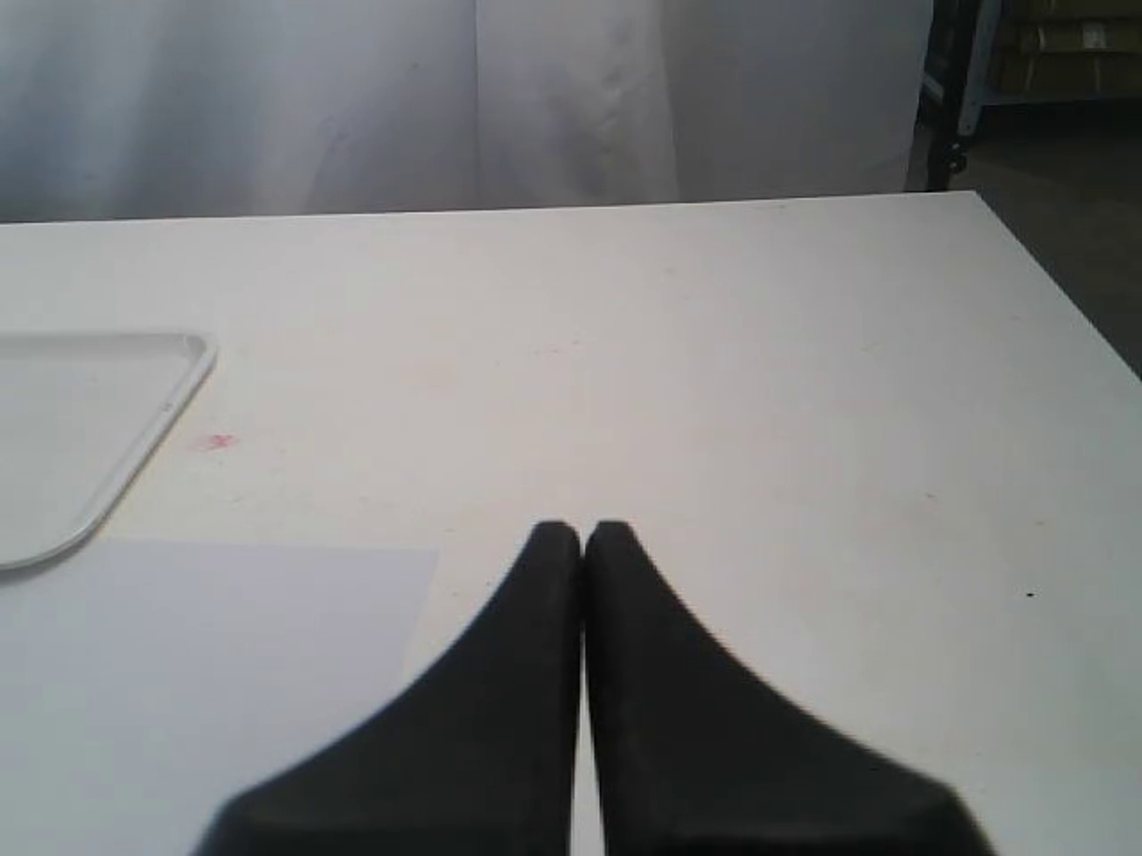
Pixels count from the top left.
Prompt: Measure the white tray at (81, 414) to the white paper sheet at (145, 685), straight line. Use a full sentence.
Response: The actual distance between the white tray at (81, 414) and the white paper sheet at (145, 685) is close to 7.7 inches.

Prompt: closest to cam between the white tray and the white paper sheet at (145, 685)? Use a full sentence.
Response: In this photo, of the white tray and the white paper sheet at (145, 685), the one closer to the camera is the white paper sheet.

